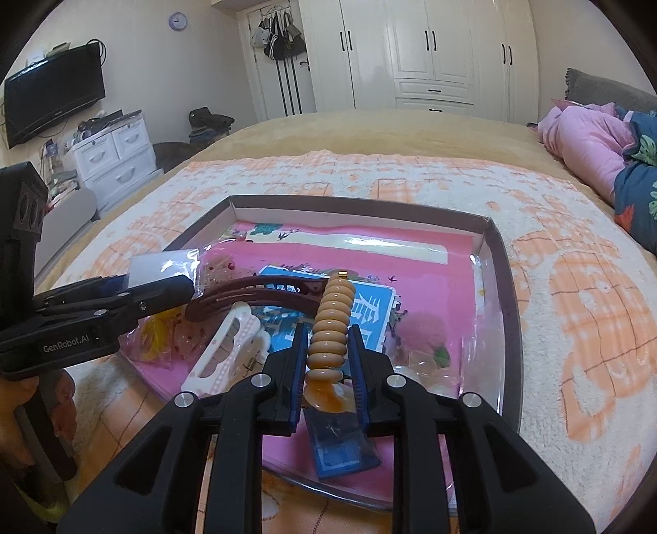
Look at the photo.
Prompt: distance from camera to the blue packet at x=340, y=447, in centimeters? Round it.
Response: 10 cm

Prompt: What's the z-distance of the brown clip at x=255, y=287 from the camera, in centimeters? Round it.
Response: 17 cm

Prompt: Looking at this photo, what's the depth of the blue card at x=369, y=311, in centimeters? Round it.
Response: 18 cm

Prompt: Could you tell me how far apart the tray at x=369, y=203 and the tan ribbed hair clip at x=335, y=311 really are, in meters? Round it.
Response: 0.15 m

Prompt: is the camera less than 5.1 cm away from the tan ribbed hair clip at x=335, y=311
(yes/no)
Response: no

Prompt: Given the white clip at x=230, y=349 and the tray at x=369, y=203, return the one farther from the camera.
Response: the tray

